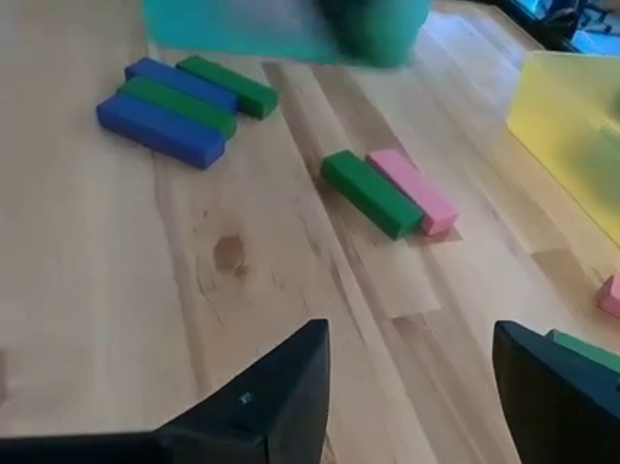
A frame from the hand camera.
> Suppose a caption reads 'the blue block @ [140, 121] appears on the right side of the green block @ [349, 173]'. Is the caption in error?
yes
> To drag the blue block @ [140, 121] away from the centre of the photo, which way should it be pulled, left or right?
left
